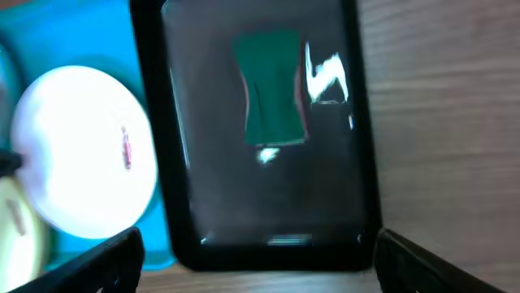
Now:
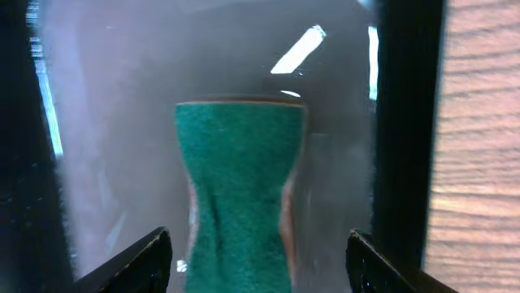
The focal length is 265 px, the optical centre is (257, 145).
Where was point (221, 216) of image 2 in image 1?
[262, 90]
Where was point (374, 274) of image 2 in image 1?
on the gripper
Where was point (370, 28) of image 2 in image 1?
out of view
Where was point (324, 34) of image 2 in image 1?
out of view
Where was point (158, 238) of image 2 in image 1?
on the gripper
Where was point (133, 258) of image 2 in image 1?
on the gripper
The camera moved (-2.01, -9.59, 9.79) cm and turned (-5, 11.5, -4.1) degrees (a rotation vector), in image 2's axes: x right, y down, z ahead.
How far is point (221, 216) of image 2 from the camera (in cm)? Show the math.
Match in image 1: (262, 90)
Lens distortion: small
With the camera's turn undone = (262, 90) rotated by (5, -11.5, 4.1) degrees = (213, 63)
Parallax in y = 63 − 216 = -153 px
Pixels from centre = 63 − 145 = -82 px
Depth = (focal length × move down − pixels from centre × move ahead) ÷ parallax = (265 × (-9.59) − (-82) × 9.79) ÷ (-153) = (-2541.35 − (-802.78)) ÷ (-153) = -1738.57 ÷ (-153) = 11.4 cm
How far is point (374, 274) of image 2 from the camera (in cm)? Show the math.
Match in image 1: it moves with the camera, so can't triangulate
Estimated depth ≈ 7.4 cm
